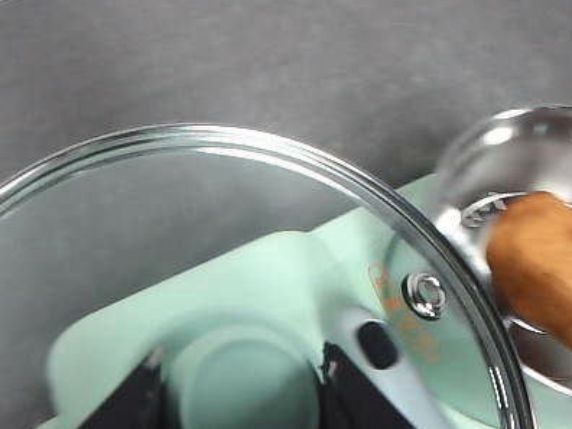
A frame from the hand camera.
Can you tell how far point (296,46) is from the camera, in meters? 0.536
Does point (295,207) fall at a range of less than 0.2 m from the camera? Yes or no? No.
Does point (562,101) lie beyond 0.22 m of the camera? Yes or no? Yes.
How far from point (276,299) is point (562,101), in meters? 0.341
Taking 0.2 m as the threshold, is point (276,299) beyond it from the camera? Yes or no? Yes.
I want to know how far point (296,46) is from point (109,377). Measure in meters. 0.327
